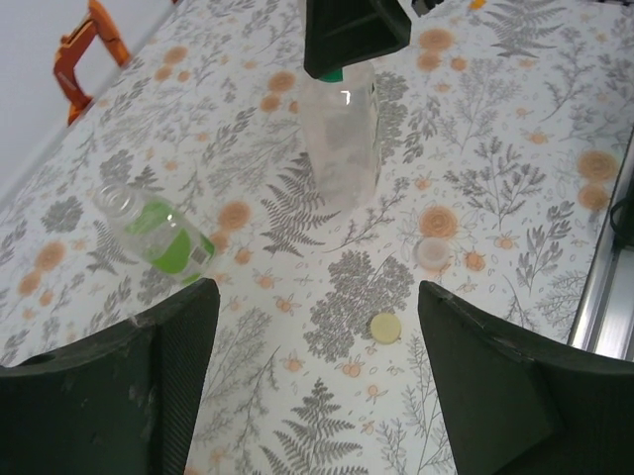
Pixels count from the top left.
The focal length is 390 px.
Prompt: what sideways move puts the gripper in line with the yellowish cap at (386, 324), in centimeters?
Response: right by 6.9 centimeters

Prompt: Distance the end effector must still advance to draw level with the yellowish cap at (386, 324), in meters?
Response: 0.098 meters

